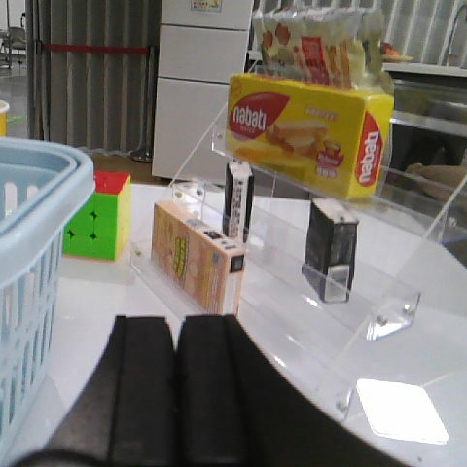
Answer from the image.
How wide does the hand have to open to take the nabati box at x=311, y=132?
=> The width of the nabati box at x=311, y=132 is 9.4 centimetres.
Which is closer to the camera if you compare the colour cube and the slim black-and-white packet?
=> Of the colour cube and the slim black-and-white packet, nearest the camera position is the slim black-and-white packet.
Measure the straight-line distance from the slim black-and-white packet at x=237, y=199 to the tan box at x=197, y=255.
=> Taking depth into account, the slim black-and-white packet and the tan box at x=197, y=255 are 7.1 centimetres apart.
